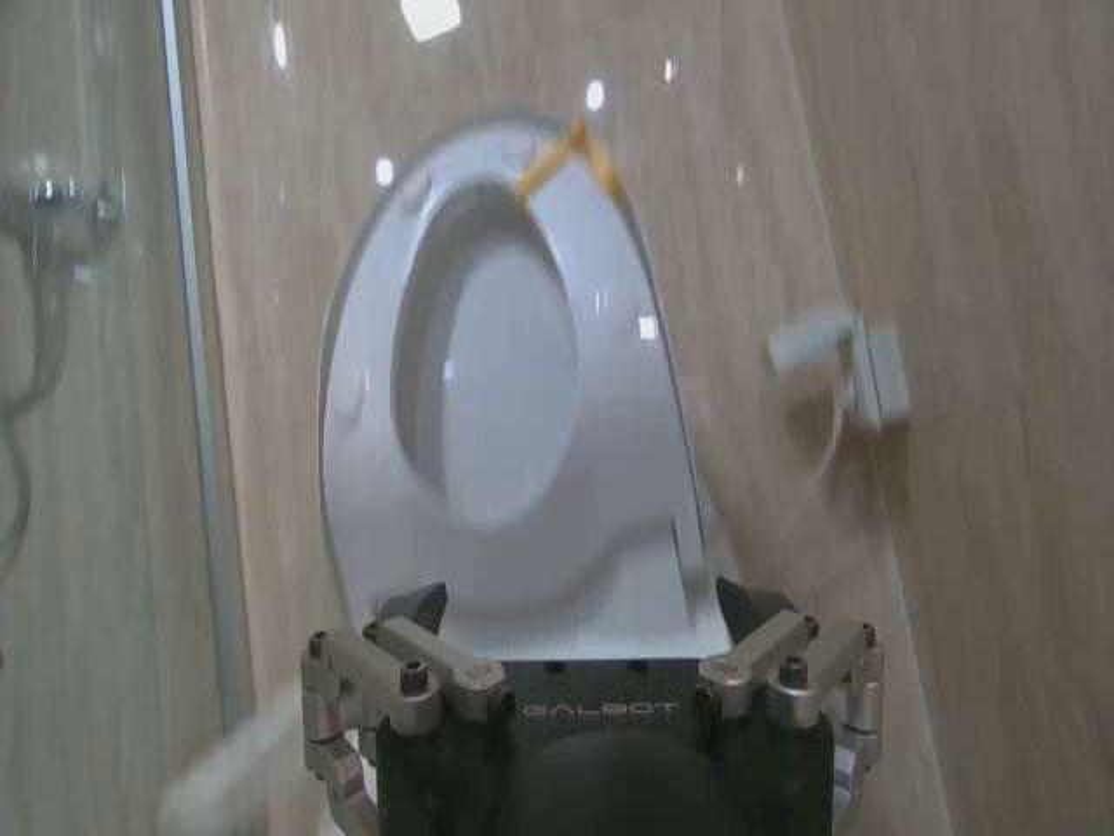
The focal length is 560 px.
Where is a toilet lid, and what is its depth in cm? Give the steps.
Pixel: (505, 448)
Endpoints: (321, 442), (669, 372)
Apparent size = sqrt((669 - 321)^2 + (442 - 372)^2) = 355 px
Physical size: about 35.9 cm
Depth = focal length * physical size / apparent size = 560 * 35.9 / 355 = 56.6 cm
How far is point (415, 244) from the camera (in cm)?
65.0
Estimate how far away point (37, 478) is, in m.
1.02
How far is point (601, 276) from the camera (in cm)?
56.2
